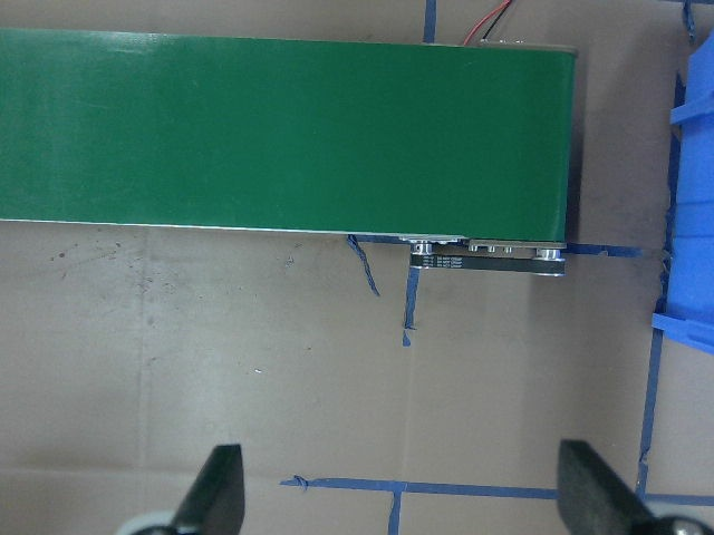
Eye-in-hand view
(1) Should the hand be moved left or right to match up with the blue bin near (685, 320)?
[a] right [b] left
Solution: [a]
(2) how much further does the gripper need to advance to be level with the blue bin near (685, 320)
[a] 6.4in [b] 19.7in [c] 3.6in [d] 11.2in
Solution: [d]
